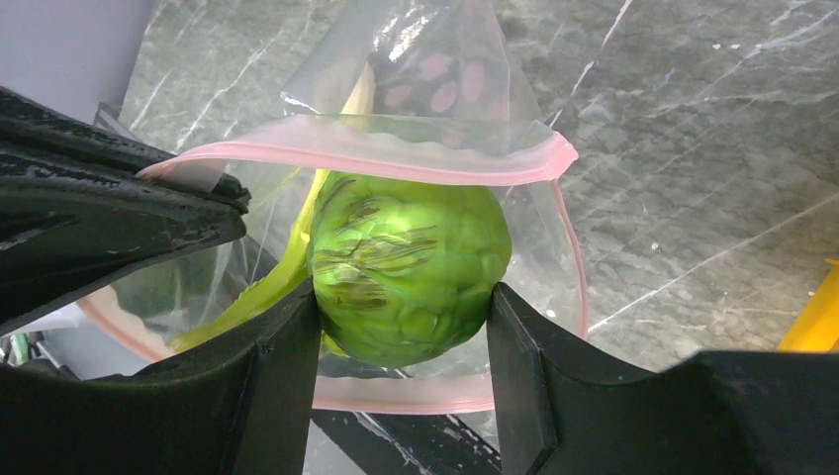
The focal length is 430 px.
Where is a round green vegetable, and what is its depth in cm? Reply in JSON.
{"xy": [409, 249], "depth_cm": 11.1}
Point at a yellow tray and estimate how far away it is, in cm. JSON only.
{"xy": [811, 336], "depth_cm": 23.7}
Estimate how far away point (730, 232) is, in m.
0.300
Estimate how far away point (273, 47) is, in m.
0.454
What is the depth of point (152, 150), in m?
0.102
